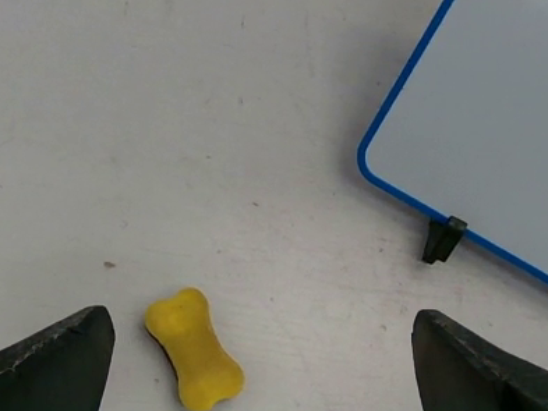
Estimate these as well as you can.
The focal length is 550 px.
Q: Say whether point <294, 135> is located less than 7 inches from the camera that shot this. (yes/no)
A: no
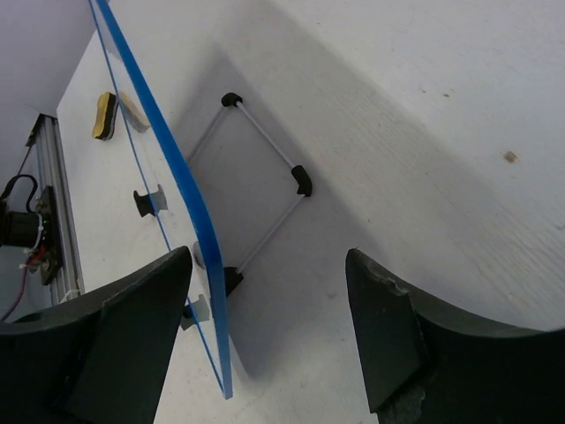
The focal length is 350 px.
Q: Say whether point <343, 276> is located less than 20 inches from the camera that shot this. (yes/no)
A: yes
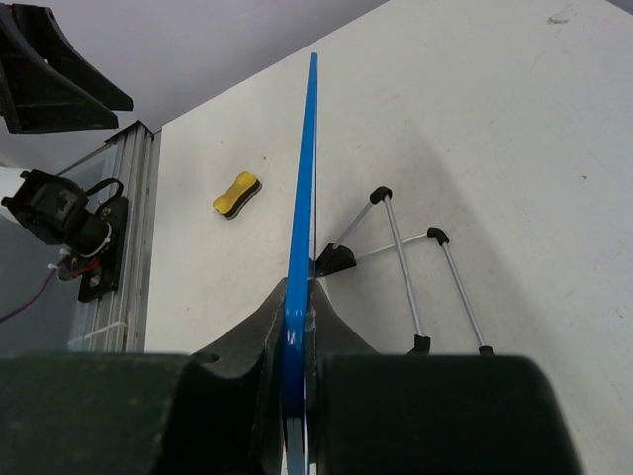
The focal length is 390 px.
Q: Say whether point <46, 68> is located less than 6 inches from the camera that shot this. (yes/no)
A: no
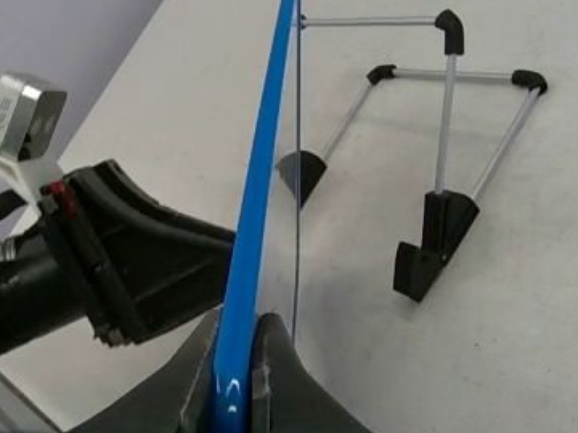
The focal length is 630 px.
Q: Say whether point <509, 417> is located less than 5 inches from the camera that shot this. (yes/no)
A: no
